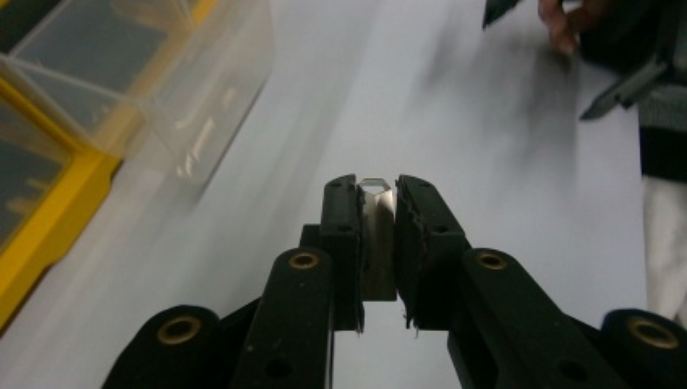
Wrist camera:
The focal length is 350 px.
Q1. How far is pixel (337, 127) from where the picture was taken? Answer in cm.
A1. Around 25.7 cm.

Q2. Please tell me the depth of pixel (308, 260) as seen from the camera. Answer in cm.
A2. Roughly 7.3 cm from the viewpoint.

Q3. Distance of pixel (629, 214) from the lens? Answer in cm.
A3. Pixel (629, 214) sits about 24.0 cm away.

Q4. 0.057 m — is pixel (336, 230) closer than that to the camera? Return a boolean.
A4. false

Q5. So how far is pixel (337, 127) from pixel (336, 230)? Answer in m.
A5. approx 0.189 m

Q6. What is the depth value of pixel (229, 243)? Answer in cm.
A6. Pixel (229, 243) sits about 21.6 cm away.

